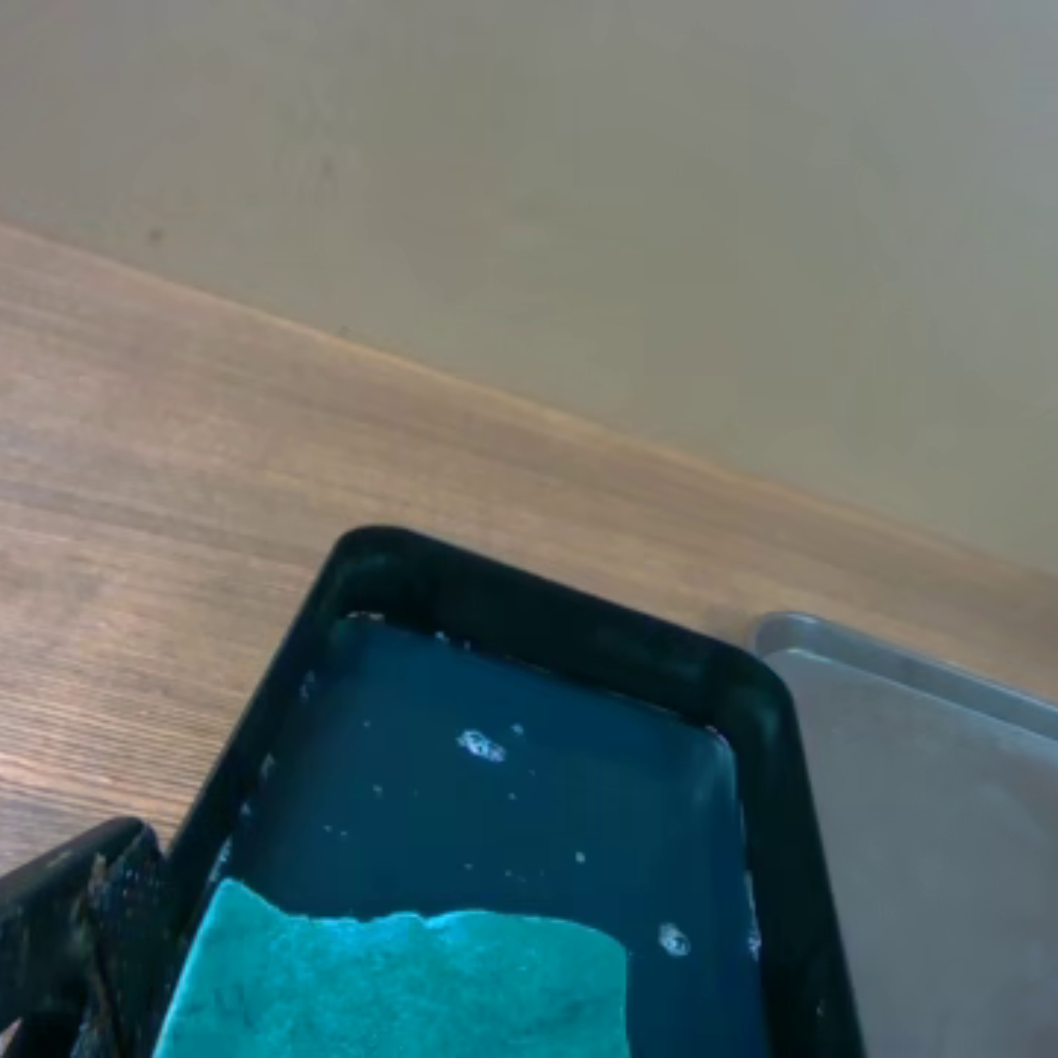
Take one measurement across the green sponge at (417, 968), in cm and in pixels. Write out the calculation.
Physical span ≈ 10.7 cm
Edges: (186, 968), (624, 968)
Span in pixels = 624 - 186 = 438 px
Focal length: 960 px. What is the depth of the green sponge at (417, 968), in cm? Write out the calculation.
Depth = focal length * physical span / span in pixels = 960 * 10.7 / 438 = 23.5 cm
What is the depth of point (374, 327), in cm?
58.7
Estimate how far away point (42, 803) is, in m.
0.263
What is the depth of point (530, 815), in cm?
32.6
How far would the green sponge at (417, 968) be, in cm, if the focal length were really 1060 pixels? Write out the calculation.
Depth = focal length * physical span / span in pixels = 1060 * 10.7 / 438 = 25.9 cm
